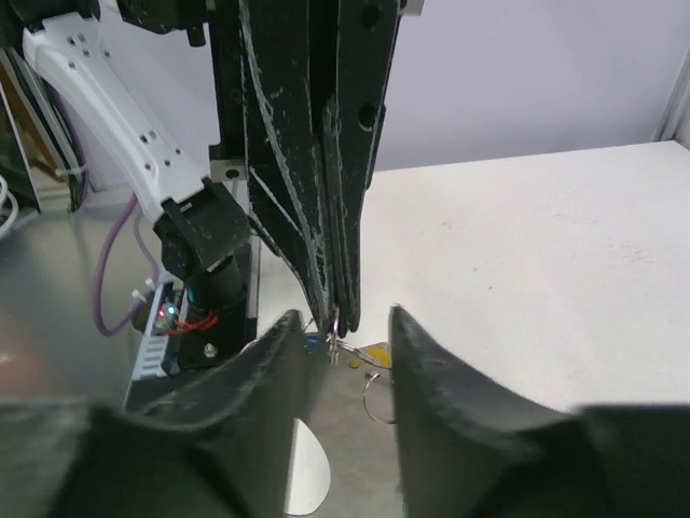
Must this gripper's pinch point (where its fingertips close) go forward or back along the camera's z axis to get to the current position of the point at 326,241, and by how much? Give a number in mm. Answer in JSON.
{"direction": "forward", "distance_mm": 23}

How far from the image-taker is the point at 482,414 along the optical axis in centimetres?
6.7

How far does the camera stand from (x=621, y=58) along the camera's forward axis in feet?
2.38

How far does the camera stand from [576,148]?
826 millimetres

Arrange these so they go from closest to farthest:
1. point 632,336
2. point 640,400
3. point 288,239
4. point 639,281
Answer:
point 288,239 → point 640,400 → point 632,336 → point 639,281

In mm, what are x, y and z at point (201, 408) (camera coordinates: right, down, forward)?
(-22, 23, 72)

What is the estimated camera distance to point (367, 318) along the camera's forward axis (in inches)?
20.33

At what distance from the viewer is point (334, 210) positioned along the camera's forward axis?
0.17m

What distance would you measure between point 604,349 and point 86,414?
0.52 m

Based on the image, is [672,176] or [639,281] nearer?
[639,281]

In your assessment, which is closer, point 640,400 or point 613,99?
point 640,400

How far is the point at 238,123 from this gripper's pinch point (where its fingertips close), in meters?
0.11

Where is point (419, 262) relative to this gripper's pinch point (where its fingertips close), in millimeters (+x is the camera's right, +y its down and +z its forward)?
(93, -14, 431)

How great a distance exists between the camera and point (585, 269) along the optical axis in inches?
21.70

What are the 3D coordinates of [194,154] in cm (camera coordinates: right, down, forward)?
(-24.4, -16.9, 75.9)

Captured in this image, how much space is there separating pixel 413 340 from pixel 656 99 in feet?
2.91

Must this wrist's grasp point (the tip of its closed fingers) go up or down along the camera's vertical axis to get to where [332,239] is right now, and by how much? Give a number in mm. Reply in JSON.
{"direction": "up", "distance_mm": 26}

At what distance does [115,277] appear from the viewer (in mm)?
598

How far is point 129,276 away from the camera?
0.60m

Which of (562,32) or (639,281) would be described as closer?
(639,281)

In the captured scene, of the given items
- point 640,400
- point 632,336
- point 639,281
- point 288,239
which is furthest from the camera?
point 639,281

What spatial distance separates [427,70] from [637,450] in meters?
0.75

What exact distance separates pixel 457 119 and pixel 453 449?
769 millimetres

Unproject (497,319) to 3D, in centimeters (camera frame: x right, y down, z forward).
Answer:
(16.5, 6.6, 50.1)

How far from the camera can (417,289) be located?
54.4cm

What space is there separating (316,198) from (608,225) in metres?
0.57

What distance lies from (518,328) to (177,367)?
359 mm
